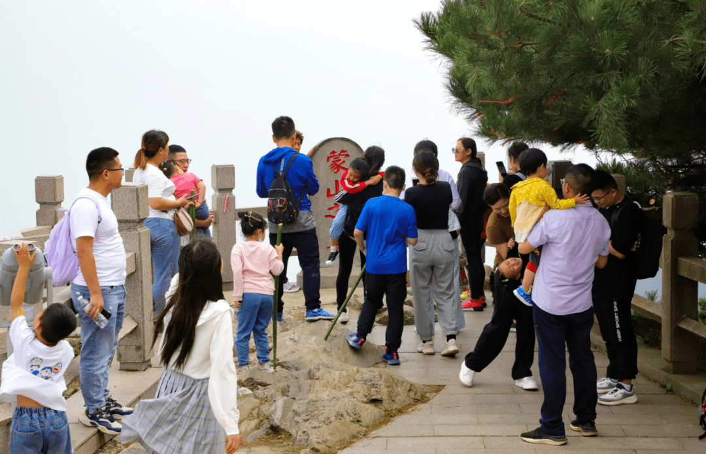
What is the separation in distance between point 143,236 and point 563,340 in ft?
10.8

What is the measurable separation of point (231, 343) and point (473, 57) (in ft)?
8.51

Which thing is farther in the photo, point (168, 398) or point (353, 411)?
point (353, 411)

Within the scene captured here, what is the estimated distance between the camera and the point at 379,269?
5891 mm

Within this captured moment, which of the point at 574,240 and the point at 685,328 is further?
the point at 685,328

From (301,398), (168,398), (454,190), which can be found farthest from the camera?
(454,190)

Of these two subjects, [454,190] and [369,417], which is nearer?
[369,417]

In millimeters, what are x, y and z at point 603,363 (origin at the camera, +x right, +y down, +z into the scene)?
(2203, 1204, 6141)

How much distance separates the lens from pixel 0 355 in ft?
13.2

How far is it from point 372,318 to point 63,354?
292 centimetres

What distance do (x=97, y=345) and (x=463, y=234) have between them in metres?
4.16

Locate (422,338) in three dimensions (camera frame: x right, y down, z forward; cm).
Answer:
(64, 102, 636)

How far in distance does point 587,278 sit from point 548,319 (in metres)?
0.35

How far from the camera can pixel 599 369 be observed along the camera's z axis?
597 cm

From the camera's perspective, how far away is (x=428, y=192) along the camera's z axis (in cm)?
602

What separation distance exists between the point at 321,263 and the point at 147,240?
13.9 feet

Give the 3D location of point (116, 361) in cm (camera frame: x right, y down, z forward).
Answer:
(-205, 117, 603)

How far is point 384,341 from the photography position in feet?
22.6

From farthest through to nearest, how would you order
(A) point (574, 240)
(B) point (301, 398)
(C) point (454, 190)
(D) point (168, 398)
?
(C) point (454, 190)
(B) point (301, 398)
(A) point (574, 240)
(D) point (168, 398)

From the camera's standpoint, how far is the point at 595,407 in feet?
16.4

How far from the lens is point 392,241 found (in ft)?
19.1

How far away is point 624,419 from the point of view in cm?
486

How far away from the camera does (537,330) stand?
445cm
